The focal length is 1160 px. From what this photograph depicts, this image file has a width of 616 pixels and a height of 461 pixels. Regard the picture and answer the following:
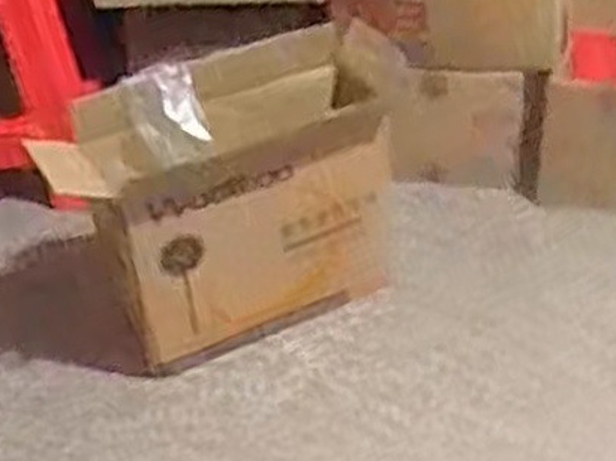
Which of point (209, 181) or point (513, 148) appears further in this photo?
point (513, 148)

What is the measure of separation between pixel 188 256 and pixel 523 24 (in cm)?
64.3

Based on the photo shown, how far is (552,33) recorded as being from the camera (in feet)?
6.02

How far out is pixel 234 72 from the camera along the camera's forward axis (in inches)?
67.39

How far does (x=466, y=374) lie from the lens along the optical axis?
1690mm

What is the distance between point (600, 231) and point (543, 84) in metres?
0.26

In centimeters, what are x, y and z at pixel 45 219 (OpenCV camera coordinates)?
(-43.8, -1.7, 201.7)

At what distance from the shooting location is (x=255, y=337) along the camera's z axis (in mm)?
1805

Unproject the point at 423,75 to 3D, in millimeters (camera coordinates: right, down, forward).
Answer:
(188, -251, 1896)

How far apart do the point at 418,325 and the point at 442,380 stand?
12.7cm

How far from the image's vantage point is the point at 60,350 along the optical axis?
181.4 cm

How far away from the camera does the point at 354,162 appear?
1.68 metres

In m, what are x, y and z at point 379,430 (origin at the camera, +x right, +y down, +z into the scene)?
(0.102, 0.284, 1.638)

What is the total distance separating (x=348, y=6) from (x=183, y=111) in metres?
0.32

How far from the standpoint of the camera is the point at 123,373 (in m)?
1.77

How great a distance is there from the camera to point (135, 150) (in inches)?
64.04

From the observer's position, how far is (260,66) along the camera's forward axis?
1.72 metres

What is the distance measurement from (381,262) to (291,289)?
0.15 meters

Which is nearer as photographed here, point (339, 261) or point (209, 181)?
point (209, 181)

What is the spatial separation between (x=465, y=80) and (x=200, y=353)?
61.6cm
